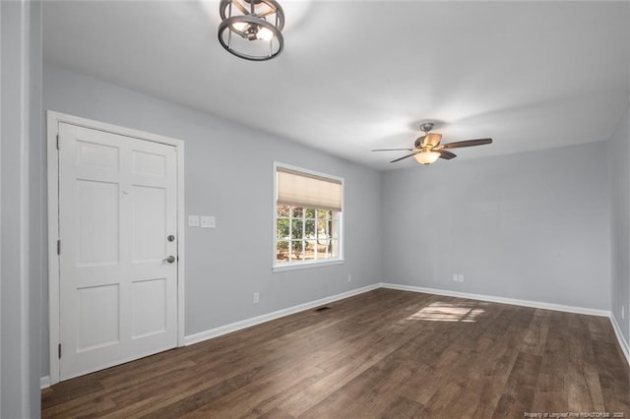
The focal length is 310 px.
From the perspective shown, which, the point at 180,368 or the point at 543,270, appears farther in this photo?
the point at 543,270

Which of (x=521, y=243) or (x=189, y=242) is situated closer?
(x=189, y=242)

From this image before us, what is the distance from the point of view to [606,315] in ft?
14.8

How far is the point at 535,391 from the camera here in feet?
8.03

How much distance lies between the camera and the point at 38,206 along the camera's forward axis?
634mm

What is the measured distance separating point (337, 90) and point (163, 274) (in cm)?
253

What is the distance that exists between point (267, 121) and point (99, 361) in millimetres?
2958

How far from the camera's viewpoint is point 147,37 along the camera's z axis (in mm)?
2207

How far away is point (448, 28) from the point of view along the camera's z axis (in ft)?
6.82

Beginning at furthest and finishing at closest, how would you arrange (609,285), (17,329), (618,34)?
(609,285) > (618,34) > (17,329)

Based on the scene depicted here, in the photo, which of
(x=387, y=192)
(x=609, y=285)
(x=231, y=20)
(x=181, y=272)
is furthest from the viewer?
(x=387, y=192)

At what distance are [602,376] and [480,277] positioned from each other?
2902 mm

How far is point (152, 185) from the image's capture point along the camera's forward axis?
3146 mm

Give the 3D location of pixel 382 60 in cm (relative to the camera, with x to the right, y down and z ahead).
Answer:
(53, -117, 248)

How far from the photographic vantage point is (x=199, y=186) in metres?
3.54

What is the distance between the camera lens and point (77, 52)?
2393mm

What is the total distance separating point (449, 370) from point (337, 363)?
999 mm

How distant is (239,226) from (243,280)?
687mm

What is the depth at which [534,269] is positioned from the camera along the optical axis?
508 cm

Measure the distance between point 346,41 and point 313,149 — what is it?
2895mm

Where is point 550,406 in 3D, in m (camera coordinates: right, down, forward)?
(1.69, 1.42, 2.26)

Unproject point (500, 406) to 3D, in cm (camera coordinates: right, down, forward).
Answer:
(133, 141, 225)
